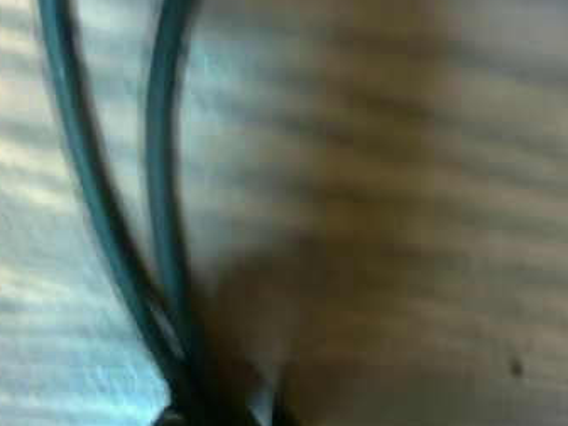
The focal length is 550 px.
### How far does the camera sit from pixel (546, 142)? Round it.
I'd say 8 centimeters.

### how far away is pixel (565, 313) from the camera in this shot
Round it.
It's 8 centimeters away.

### At what distance from the camera does pixel (518, 24) appear? Round it.
Maybe 7 centimeters.

### Quick check: how far is pixel (470, 398) from pixel (487, 7)? Round it.
Looks like 6 centimeters.

### How much is the distance from pixel (242, 60) to pixel (565, 313)? Round it.
~6 centimeters

